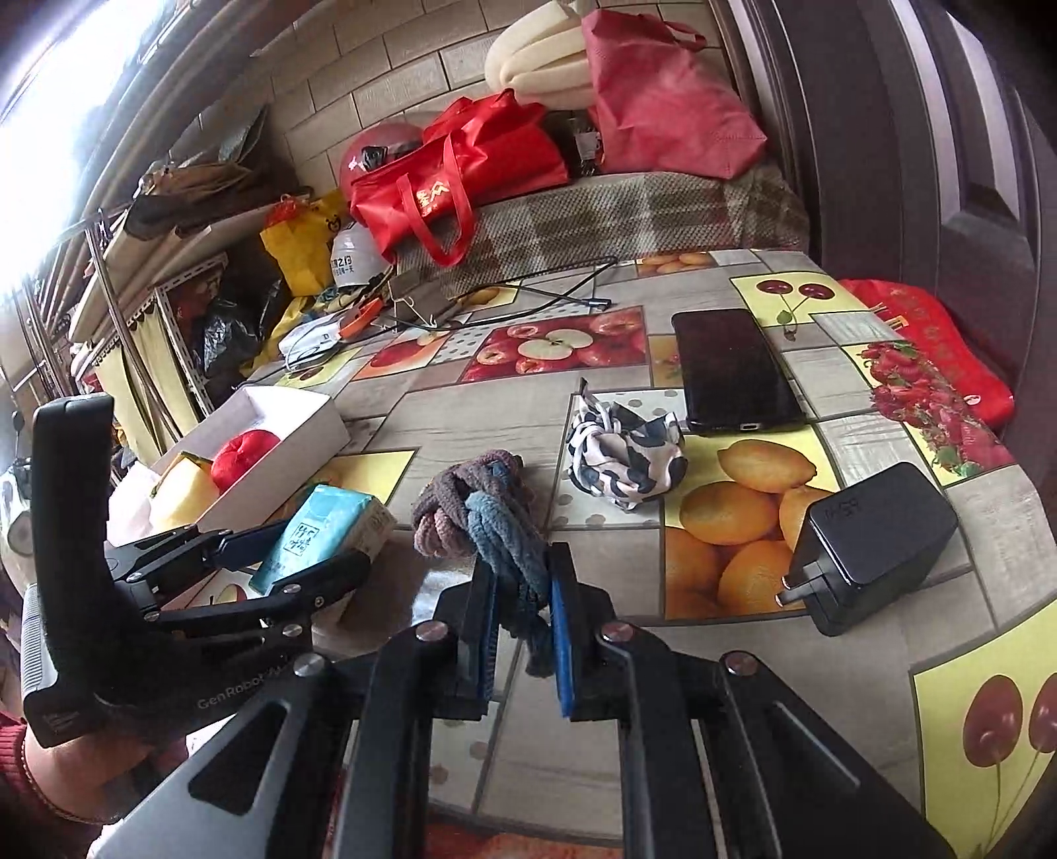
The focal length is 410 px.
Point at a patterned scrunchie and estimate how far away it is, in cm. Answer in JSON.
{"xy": [629, 460], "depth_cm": 17.2}
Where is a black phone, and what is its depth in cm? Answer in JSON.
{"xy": [735, 386], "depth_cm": 23.3}
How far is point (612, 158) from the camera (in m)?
0.539
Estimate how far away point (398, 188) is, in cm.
60.5
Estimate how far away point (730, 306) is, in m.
0.330
